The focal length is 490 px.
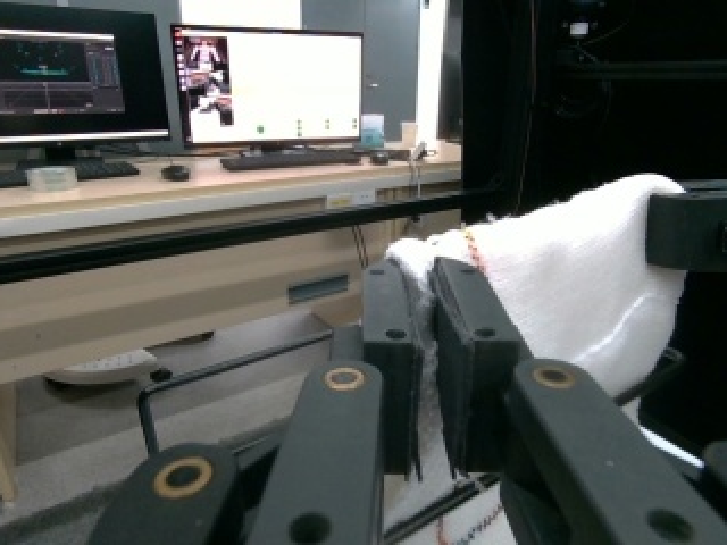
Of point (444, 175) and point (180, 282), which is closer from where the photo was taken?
point (180, 282)

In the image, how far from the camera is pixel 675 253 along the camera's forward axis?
0.162m

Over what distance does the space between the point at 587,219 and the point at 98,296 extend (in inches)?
50.78

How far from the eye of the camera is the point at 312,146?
1768mm

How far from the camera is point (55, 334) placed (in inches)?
47.15

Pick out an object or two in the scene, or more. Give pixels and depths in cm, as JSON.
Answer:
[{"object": "cloth", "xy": [569, 273], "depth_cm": 16.3}, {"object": "wooden desk", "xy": [114, 205], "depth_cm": 114.1}]

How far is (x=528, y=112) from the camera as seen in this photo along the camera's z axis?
129.4 cm

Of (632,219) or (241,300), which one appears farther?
(241,300)

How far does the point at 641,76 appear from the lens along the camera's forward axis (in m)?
1.133

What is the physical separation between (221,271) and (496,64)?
36.38 inches

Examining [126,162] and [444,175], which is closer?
[126,162]

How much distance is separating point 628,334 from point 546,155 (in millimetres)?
1331

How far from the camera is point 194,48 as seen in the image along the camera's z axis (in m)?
1.455

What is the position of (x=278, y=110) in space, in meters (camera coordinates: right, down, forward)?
(-0.282, -0.539, 1.636)

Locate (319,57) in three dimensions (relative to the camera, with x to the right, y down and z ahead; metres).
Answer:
(-0.147, -0.711, 1.632)

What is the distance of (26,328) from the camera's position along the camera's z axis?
1159mm

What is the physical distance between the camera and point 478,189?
53.90 inches

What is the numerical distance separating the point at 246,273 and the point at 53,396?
2.740 feet
